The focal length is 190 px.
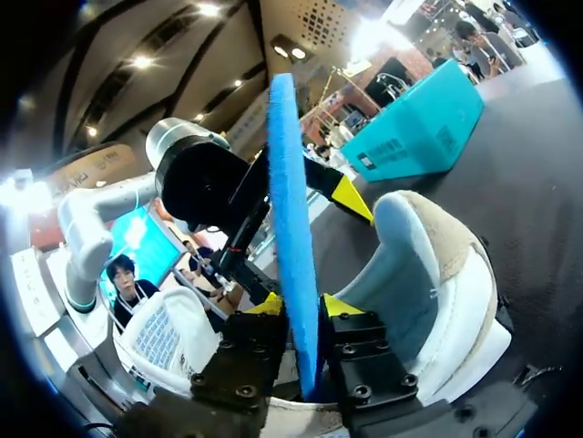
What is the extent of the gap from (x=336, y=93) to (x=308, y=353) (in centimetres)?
685.3

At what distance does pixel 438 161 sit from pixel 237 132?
6852mm

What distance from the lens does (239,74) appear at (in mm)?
4422

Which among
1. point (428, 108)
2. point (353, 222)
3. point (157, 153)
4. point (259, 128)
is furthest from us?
point (259, 128)

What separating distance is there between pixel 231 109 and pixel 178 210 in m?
7.136

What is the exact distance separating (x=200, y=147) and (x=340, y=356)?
0.482 feet

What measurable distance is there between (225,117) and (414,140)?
23.358 ft

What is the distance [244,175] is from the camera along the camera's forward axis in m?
0.160

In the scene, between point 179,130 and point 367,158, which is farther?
point 367,158

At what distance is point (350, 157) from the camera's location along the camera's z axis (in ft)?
1.792

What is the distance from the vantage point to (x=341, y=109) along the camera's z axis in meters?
5.540

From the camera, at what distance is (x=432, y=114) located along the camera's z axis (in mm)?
227

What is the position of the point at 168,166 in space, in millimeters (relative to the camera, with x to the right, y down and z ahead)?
(-94, -40, 103)

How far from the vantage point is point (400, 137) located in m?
0.295

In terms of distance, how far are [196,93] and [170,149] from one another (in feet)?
20.613

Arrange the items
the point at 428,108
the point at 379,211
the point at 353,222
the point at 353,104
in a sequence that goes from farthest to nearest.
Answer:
the point at 353,104, the point at 353,222, the point at 428,108, the point at 379,211

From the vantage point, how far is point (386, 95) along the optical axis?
15.545 ft

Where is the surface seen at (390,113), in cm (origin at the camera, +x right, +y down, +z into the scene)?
(14.7, -19.0, 26.5)

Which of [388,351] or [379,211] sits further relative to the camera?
[379,211]

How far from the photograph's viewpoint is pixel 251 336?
71mm

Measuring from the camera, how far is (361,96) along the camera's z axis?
5.057m

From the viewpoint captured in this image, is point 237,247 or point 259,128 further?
point 259,128

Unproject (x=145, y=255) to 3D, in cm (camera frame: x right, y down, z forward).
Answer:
(-125.5, 24.8, 110.8)
